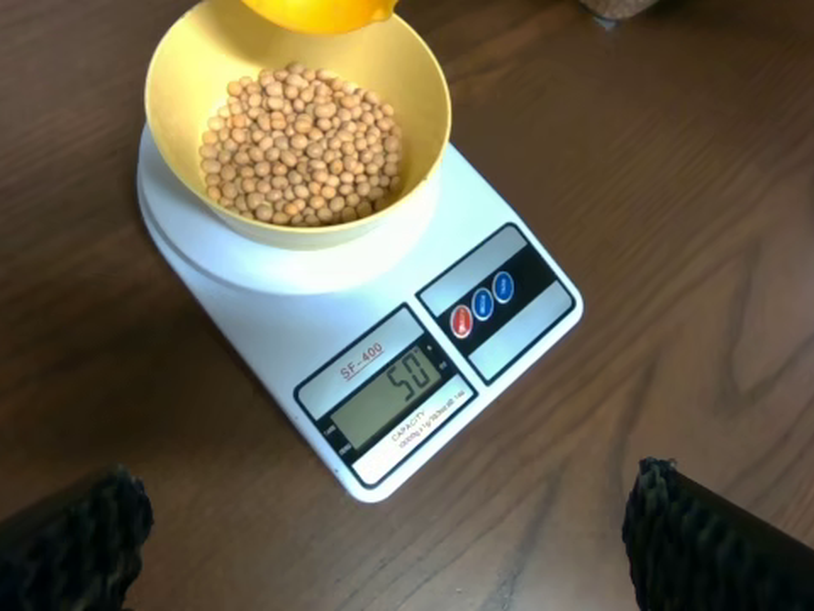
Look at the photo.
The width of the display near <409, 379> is 1.9 centimetres.
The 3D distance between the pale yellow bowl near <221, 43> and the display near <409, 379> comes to 17.0 centimetres.
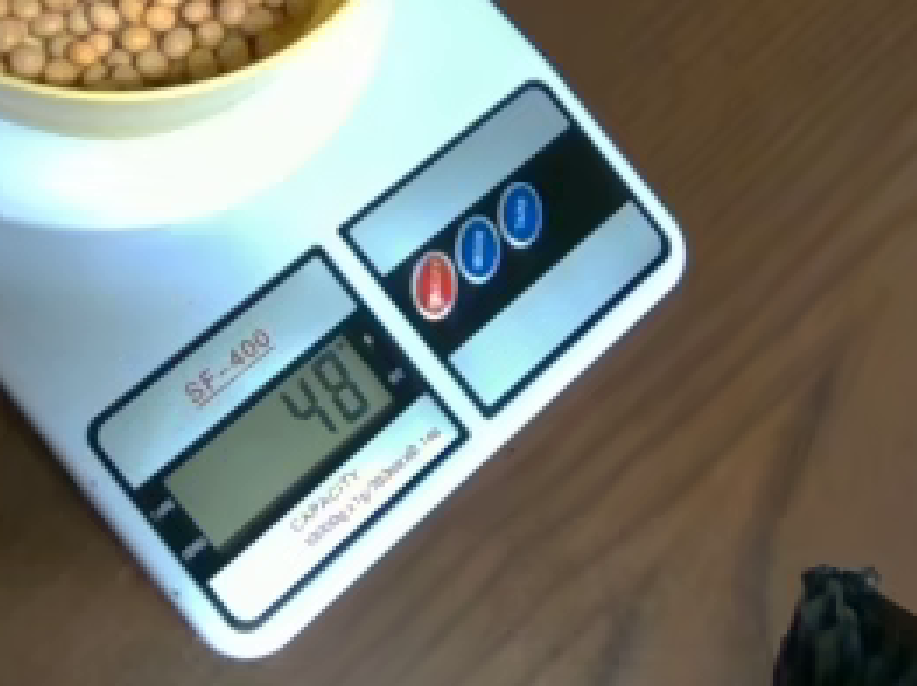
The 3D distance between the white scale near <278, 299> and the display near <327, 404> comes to 2.6 centimetres.
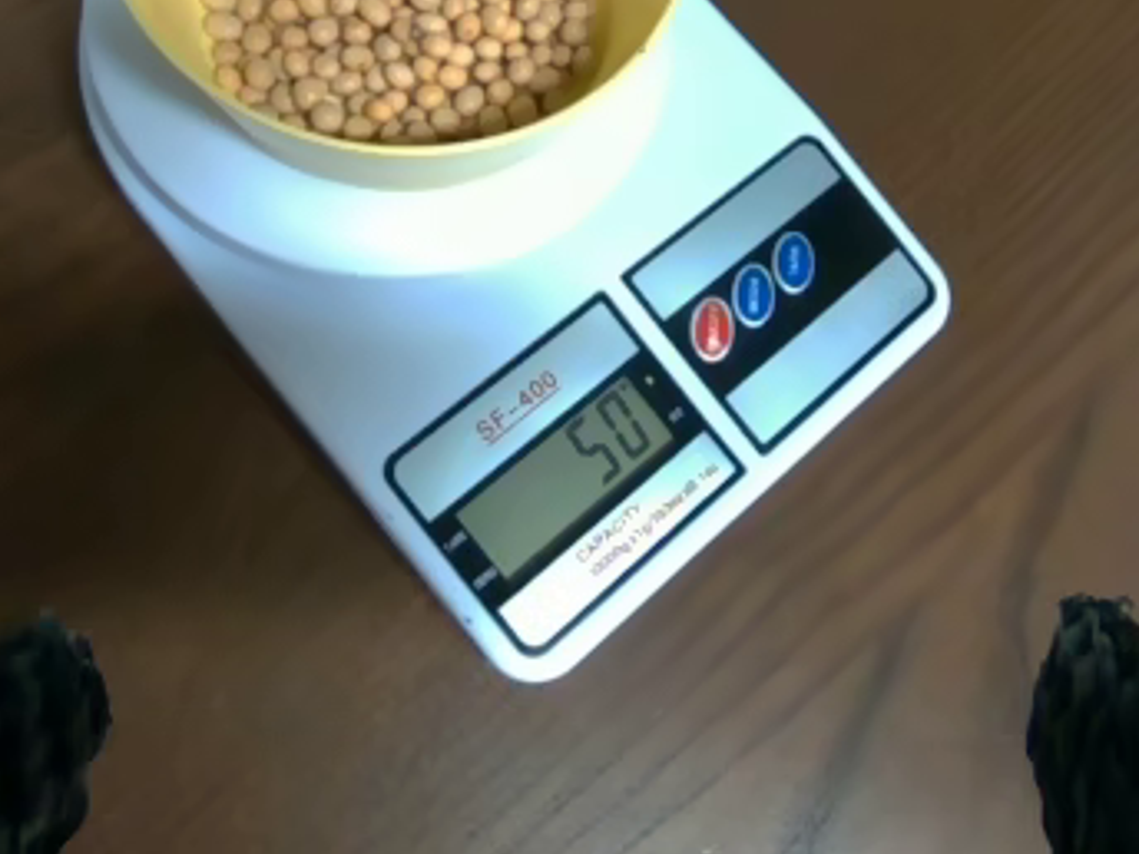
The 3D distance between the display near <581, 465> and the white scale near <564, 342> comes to 2.9 centimetres.
